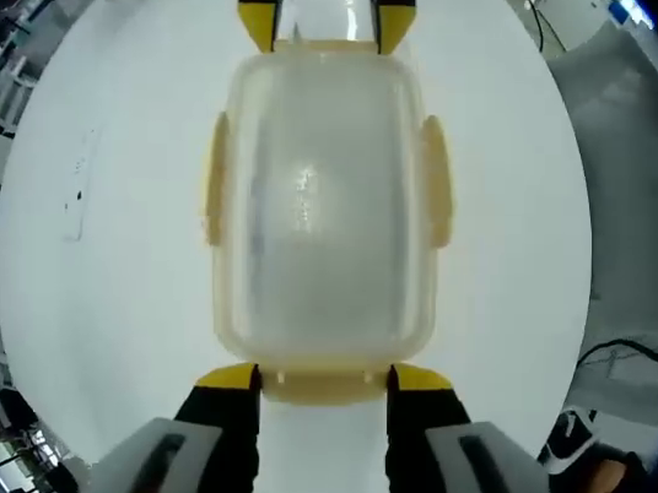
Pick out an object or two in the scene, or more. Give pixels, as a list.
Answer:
- round white counter [95, 248]
- clear container [322, 206]

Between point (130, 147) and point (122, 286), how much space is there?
5.61 inches

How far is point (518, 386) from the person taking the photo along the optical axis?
0.170 m

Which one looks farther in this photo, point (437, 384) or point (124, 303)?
point (124, 303)

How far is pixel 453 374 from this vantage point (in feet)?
0.574

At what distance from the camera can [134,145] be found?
19.6 cm

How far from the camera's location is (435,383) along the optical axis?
8.1cm

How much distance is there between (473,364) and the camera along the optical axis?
0.174 metres

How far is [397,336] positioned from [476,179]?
138 millimetres

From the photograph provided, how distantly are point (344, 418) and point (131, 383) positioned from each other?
22.3 centimetres

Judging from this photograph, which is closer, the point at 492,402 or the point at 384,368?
the point at 384,368

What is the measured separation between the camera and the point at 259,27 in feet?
0.320

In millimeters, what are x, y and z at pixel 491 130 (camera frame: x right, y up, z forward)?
(147, 104, 182)

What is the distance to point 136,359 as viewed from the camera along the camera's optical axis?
0.613ft

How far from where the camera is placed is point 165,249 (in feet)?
0.620

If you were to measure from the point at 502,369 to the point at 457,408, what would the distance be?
0.543 feet

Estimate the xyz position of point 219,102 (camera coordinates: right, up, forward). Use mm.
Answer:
(-99, 131, 193)

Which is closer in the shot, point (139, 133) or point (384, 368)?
point (384, 368)
